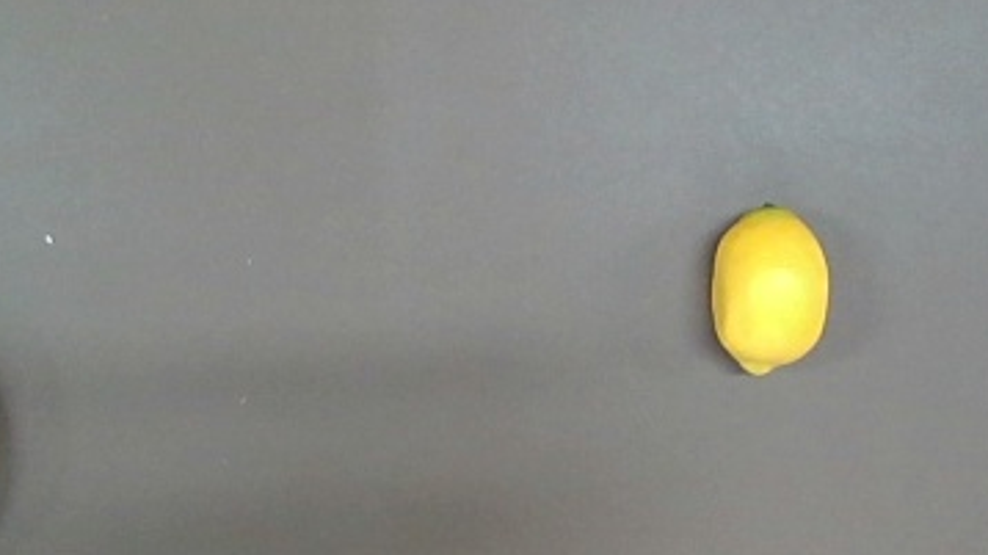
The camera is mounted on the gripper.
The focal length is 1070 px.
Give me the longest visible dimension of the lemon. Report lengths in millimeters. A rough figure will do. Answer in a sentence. I'd put the lemon at 87mm.
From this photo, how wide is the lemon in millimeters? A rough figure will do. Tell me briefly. Just about 58mm.
